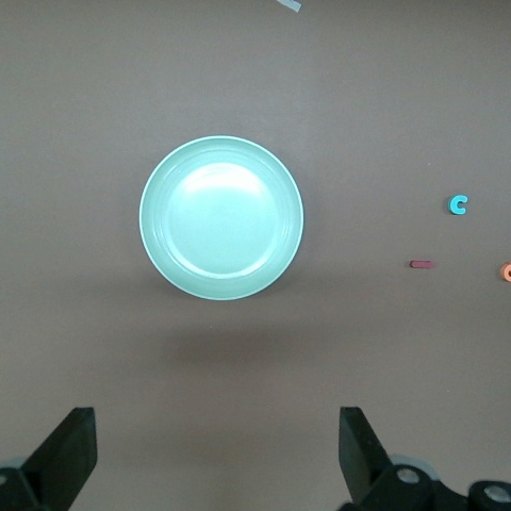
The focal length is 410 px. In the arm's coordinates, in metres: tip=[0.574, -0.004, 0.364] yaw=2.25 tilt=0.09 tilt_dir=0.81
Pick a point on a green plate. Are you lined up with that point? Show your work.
Green plate: pixel (221, 208)
Where the gripper would land: (233, 259)
Error right in the picture ~ -0.013 m
Error up in the picture ~ 0.064 m
Picture right, in the arm's axes = (cos(yaw), sin(yaw)) = (cos(2.25), sin(2.25)) = (-0.628, 0.778)
Picture up, in the arm's axes = (-sin(yaw), cos(yaw)) = (-0.778, -0.628)
Move = error right * picture right + error up * picture up = -0.013 * (-0.628, 0.778) + 0.064 * (-0.778, -0.628) = (-0.042, -0.050) m
New position = tip + move = (0.574, -0.004) + (-0.042, -0.050) = (0.532, -0.054) m
Distance to move = sqrt((-0.042)**2 + (-0.050)**2) = 0.065 m
Lined up (within 0.02 m)? 0.065 >= 0.02, so no
